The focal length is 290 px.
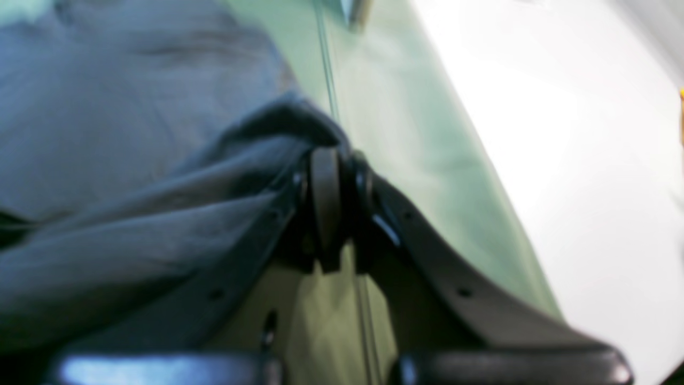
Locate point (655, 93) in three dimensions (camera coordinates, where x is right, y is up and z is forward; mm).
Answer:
(580, 185, 532)

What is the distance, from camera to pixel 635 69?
1.853 feet

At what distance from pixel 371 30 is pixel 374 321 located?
35.5cm

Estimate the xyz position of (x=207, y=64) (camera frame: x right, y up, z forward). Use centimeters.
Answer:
(-12.8, 12.1, 27.5)

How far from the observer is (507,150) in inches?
13.40

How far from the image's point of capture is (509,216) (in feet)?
0.900

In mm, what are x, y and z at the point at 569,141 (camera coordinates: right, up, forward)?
(301, 68, 386)

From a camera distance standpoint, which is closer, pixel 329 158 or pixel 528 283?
pixel 329 158

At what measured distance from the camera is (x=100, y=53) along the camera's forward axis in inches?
9.94

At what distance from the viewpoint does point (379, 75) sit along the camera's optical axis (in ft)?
1.144

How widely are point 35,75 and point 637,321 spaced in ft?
1.875

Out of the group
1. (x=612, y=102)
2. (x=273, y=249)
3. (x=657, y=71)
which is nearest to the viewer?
(x=273, y=249)

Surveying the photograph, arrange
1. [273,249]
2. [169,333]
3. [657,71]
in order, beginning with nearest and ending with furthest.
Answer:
1. [169,333]
2. [273,249]
3. [657,71]

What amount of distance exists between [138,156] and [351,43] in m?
0.275

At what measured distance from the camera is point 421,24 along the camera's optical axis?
1.344ft

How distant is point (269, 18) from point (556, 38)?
52.5 centimetres

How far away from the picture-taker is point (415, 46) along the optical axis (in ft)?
1.260

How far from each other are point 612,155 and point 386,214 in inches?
18.77

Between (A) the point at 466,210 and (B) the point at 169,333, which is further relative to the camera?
(A) the point at 466,210

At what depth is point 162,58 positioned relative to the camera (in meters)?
0.267

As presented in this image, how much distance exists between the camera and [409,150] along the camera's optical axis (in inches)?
11.87

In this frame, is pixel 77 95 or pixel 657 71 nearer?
pixel 77 95

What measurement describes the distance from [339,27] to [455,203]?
0.892 ft
